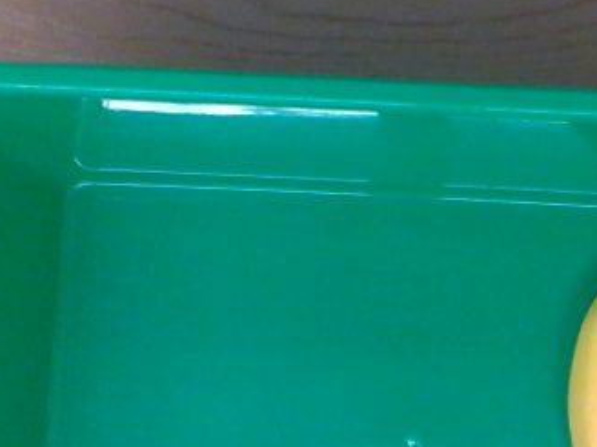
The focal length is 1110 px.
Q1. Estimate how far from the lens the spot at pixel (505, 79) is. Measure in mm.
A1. 531 millimetres

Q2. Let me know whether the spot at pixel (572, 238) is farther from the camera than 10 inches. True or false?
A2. true

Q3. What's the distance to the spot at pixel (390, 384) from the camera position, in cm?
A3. 52.5 centimetres

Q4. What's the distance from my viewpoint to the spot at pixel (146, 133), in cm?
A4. 46.6 centimetres

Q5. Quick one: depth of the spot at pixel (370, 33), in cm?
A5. 53.7 centimetres

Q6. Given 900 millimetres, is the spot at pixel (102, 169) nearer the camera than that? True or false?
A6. true

